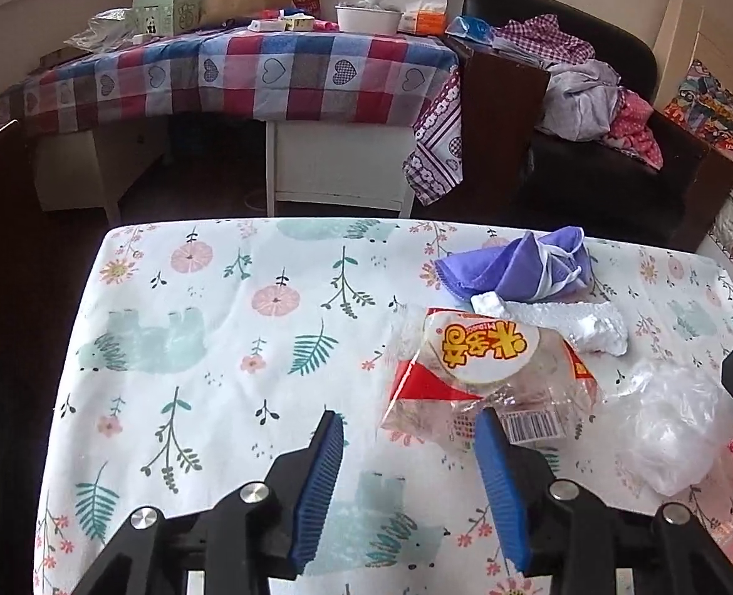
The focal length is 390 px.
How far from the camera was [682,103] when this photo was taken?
99.7 centimetres

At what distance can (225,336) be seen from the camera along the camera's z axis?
168 millimetres

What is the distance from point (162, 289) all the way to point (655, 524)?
0.704ft

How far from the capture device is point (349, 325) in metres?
0.18

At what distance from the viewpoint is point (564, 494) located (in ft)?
0.21

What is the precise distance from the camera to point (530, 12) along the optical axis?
36.87 inches

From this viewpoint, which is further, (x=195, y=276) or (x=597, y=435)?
(x=195, y=276)

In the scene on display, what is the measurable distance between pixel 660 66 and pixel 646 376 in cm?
168.6

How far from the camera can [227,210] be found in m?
1.08

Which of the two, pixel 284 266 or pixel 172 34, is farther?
pixel 172 34

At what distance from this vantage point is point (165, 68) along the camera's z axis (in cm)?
67.6

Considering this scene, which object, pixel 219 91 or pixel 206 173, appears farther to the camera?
pixel 206 173

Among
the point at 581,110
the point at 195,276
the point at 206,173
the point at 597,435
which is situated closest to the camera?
the point at 597,435

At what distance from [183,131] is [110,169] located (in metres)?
0.43

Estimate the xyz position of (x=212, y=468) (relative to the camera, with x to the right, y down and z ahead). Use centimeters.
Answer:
(-5.9, 6.1, 12.5)

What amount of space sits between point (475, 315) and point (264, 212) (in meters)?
1.04

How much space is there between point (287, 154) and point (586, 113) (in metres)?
0.77

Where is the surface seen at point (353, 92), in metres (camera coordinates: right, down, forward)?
(-0.038, -0.442, 0.749)

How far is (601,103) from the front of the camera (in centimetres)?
80.1

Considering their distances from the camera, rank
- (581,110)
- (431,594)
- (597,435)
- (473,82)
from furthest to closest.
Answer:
(581,110), (473,82), (597,435), (431,594)

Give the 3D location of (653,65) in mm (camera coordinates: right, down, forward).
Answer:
(1078, -954, 990)

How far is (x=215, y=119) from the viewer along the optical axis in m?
1.25

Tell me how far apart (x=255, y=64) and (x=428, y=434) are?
0.82 m
